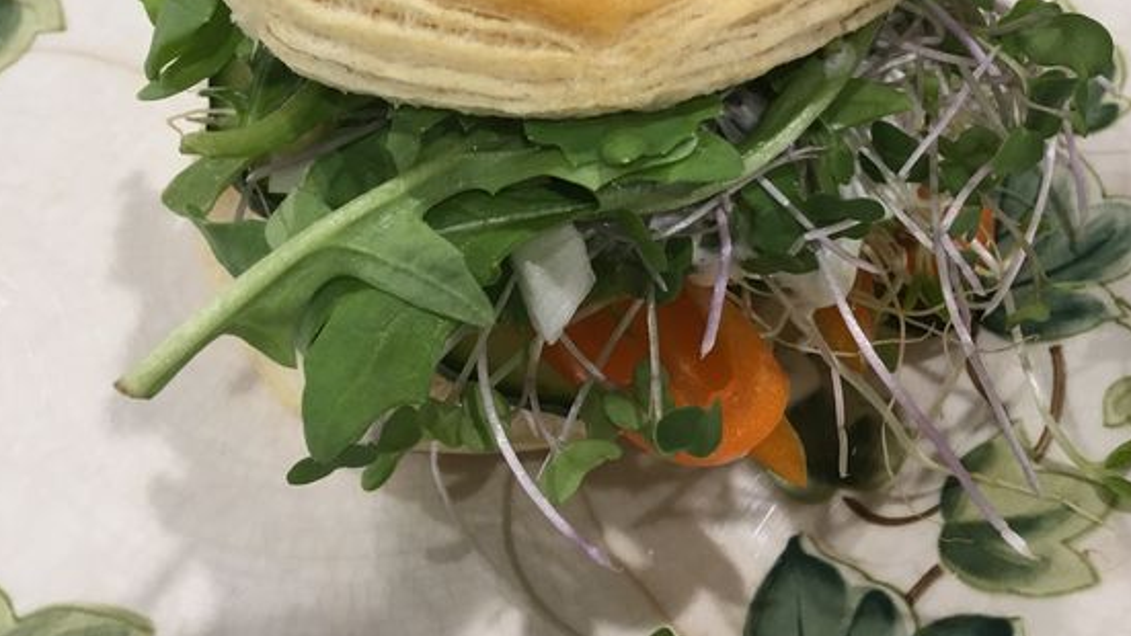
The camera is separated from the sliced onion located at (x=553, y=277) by 21.9 centimeters.
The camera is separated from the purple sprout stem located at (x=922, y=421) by 23.1 centimeters.
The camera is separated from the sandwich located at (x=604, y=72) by 20.6 centimeters.
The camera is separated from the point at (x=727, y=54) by 21.0 centimeters.
